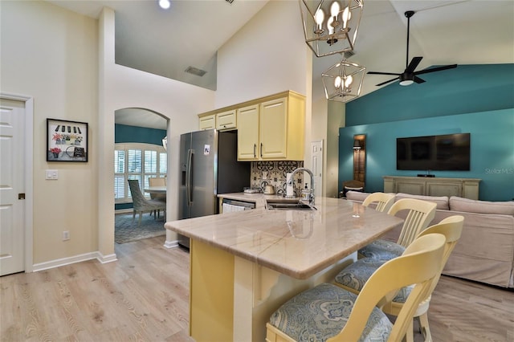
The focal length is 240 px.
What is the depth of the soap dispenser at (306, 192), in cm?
227.9
